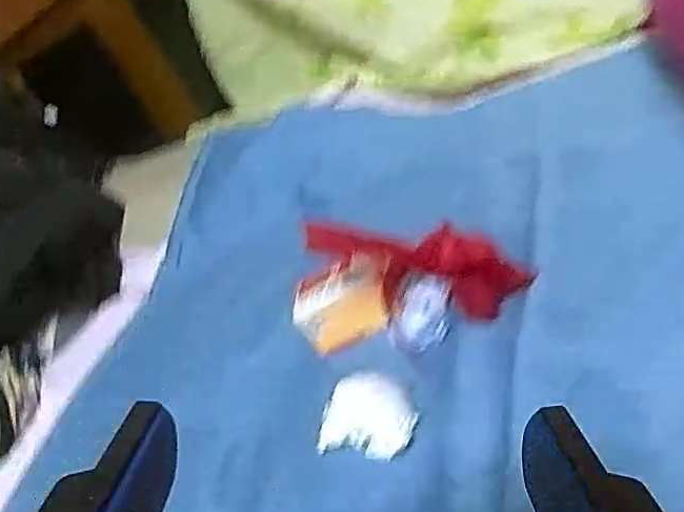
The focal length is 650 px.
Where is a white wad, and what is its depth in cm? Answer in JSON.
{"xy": [367, 416], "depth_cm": 40.1}
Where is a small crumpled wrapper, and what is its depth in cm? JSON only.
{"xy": [420, 320], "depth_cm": 45.0}
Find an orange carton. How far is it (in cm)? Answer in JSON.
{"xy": [346, 304], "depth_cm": 50.4}
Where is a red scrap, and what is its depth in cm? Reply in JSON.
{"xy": [457, 267], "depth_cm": 45.0}
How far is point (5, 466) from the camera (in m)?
0.66
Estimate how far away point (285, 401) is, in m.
0.50
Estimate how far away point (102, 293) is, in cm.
91.2
